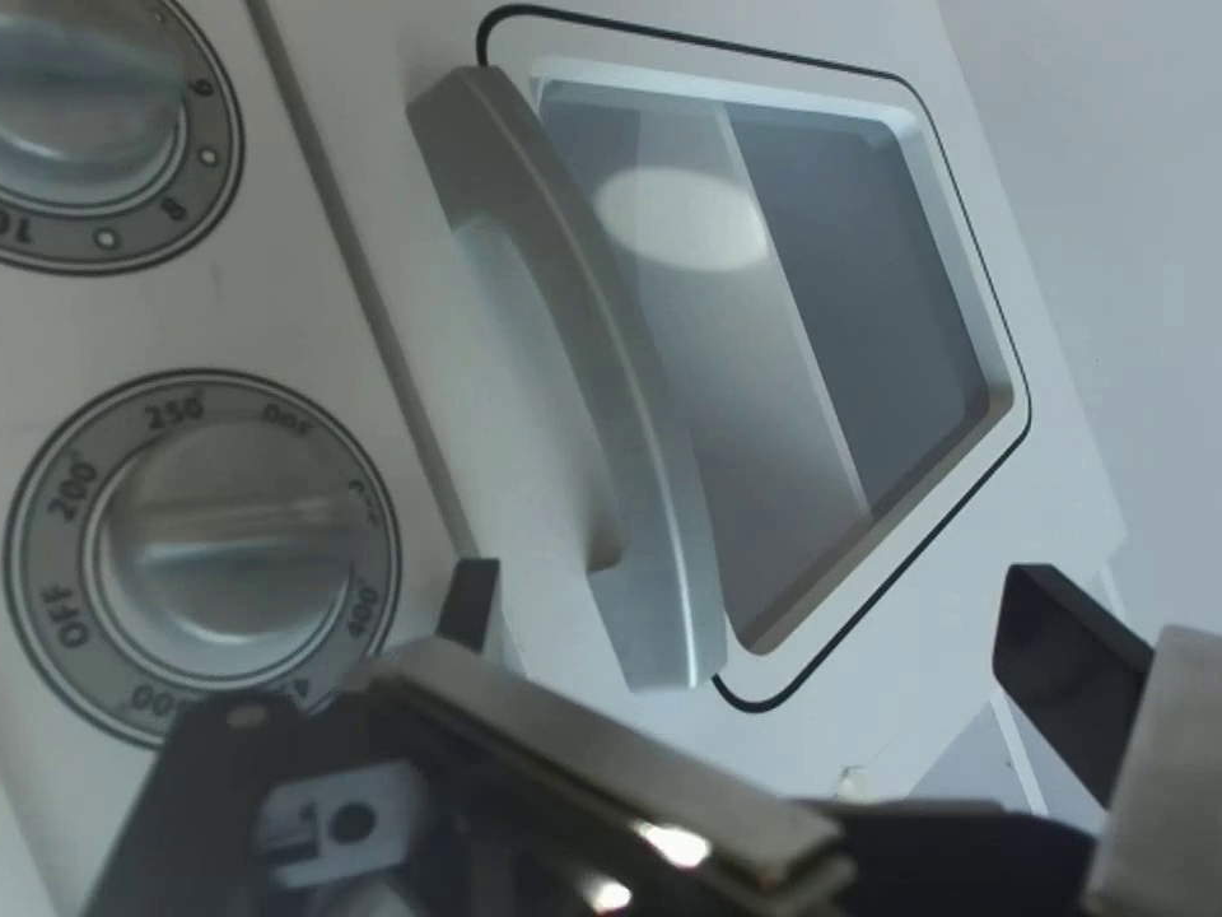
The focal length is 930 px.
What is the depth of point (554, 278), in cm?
17.0
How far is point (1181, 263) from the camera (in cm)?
38.5
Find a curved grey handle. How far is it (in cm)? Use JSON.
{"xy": [497, 167], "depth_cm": 17.2}
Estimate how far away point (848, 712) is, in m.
0.23
